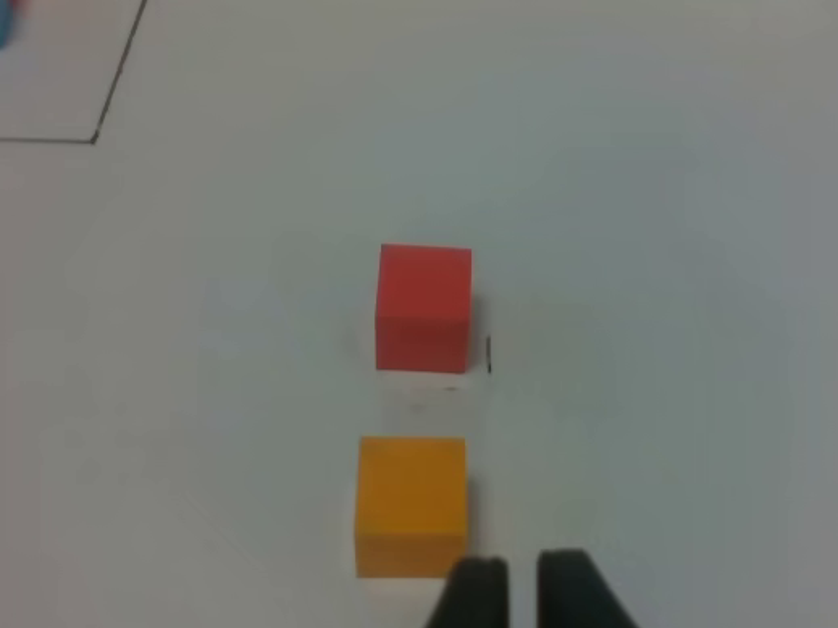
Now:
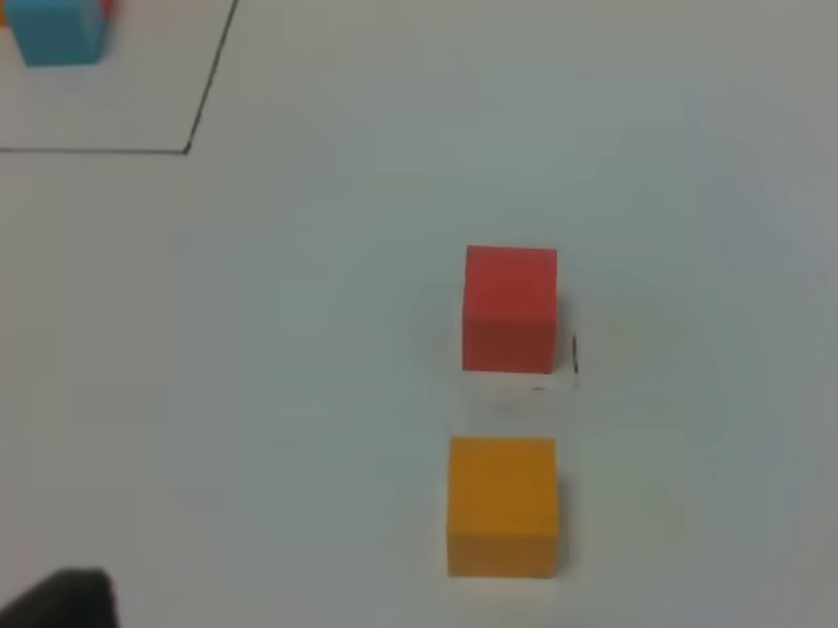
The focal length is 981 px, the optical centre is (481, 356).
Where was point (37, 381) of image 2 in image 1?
out of view
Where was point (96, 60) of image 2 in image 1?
[0, 47]
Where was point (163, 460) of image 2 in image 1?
[62, 461]
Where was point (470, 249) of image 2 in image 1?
[384, 247]
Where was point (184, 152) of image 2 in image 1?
[91, 142]
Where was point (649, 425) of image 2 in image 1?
[561, 425]
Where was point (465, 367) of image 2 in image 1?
[378, 367]
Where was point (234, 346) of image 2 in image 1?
[139, 343]
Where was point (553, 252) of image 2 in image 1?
[467, 252]
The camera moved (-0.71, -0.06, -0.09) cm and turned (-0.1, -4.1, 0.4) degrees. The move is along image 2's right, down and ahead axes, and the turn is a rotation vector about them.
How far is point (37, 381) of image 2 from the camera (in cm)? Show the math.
In image 1: out of view, so can't triangulate
Depth: about 43.3 cm
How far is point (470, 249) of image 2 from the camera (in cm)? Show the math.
In image 1: (384, 247)
Lens distortion: small
Without the rotation = (384, 247) rotated by (0.1, 4.1, -0.4) degrees = (454, 246)
Shift in x = 454 - 470 = -16 px
Pixels from centre = 454 - 481 = -27 px
Depth = (focal length * move right - pixels from centre * move ahead) / shift = (981 * (-0.71) - (-27) * (-0.09)) / (-16) = (-696.51 - 2.43) / (-16) = -698.94 / (-16) = 43.7 cm
